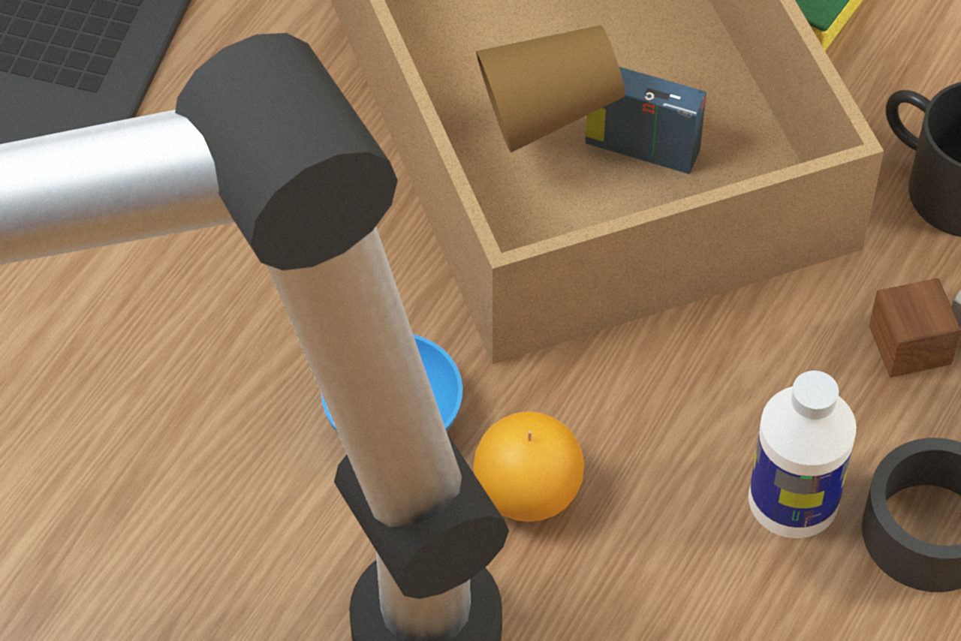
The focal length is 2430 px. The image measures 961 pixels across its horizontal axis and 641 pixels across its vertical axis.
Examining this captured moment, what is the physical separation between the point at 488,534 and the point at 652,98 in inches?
18.22

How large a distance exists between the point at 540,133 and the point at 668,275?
0.14m

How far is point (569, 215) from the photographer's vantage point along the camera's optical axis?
1863 mm

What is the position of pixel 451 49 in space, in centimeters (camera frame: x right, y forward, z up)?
(-2.3, 195.8, 21.9)

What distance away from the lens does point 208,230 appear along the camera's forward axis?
186.0 centimetres

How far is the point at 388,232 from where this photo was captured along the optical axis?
1.86m

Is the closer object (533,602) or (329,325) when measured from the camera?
(329,325)

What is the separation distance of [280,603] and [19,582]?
0.18 m

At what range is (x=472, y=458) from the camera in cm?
174.3

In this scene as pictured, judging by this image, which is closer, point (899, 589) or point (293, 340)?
point (899, 589)

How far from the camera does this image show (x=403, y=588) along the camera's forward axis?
1500 millimetres

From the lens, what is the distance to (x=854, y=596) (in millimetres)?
1679

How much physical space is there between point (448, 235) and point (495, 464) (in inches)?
8.48

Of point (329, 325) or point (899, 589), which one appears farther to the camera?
point (899, 589)

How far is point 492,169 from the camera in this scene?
188.9 centimetres

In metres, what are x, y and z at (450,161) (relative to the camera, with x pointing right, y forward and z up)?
(-0.021, 1.744, 0.114)

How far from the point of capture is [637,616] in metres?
1.67
